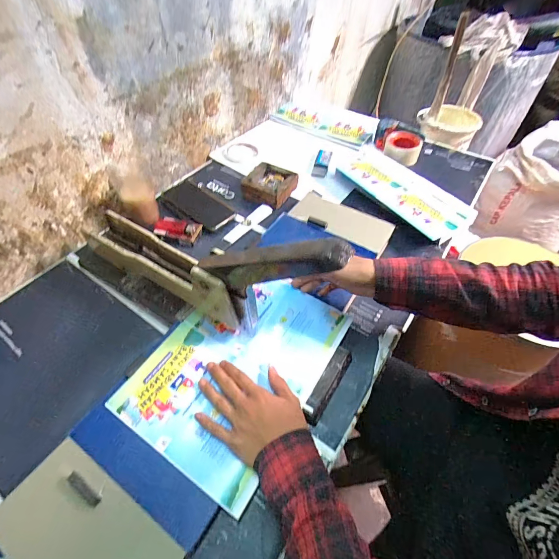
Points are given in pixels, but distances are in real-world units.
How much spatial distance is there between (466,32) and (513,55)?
0.196m

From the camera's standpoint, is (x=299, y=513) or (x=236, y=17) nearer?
(x=299, y=513)

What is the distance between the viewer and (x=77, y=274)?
605 millimetres

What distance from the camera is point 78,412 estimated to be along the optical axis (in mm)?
462

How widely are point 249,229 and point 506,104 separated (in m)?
1.340

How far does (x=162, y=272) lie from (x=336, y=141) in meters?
0.654

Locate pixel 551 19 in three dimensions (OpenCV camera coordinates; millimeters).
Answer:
(1082, -1035, 1299)

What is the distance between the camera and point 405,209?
0.673m

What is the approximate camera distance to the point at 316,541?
28.4 cm

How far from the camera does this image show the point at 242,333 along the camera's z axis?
0.491m

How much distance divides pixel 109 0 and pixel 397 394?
0.825 metres

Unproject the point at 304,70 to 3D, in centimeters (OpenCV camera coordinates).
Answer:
(7.3, -62.8, 96.2)

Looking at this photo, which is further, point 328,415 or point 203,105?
point 203,105

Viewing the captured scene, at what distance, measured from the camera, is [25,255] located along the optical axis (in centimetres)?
58.1

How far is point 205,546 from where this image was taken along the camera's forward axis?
1.193 ft

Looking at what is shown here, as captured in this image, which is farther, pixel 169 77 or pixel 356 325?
pixel 169 77

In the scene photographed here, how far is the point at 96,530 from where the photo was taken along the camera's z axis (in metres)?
0.345

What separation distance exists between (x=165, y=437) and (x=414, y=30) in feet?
6.052

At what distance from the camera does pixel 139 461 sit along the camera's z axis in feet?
1.266

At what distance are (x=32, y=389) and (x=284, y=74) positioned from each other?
0.987m

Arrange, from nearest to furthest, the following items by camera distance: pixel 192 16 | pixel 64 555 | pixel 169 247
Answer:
pixel 64 555
pixel 169 247
pixel 192 16

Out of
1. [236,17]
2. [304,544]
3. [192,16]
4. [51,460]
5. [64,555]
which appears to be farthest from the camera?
[236,17]

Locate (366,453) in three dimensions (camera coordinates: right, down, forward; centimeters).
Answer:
(16.2, 32.6, 60.6)
